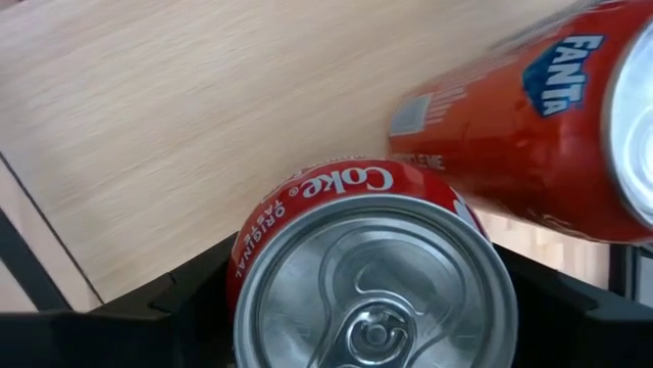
3 cm — is the Coke can at x=372, y=276 closer than that to the camera? (yes/no)
Answer:
no
How far is it from the Coke can at x=372, y=276 over to the Fanta can at x=540, y=122? I need it in centimetres.
Answer:
5.4 cm
Tell which is farther away: pixel x=406, y=130 or pixel x=518, y=185.
Answer:
pixel x=406, y=130
I'd like the distance from the camera to the Fanta can at x=540, y=122. I need it in centimetres.
Answer:
7.7 cm
Which is more close to camera, pixel x=277, y=166 or pixel x=573, y=299?
Answer:
pixel x=573, y=299
distance from camera to pixel x=599, y=232? I need it in centimetres.
Answer:
7.8 cm
